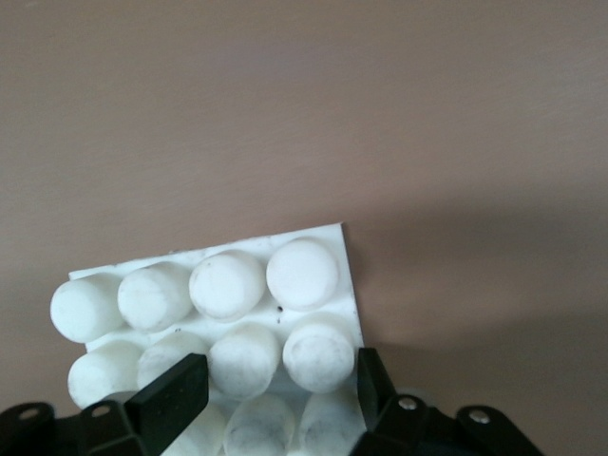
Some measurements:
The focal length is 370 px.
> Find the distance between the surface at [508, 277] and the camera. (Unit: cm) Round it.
14 centimeters or so.
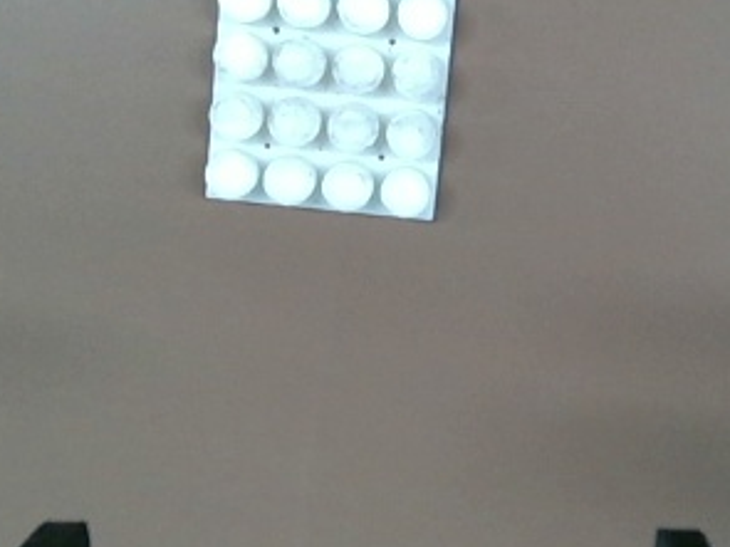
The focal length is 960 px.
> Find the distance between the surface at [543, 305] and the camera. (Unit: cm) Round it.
54 centimeters or so.
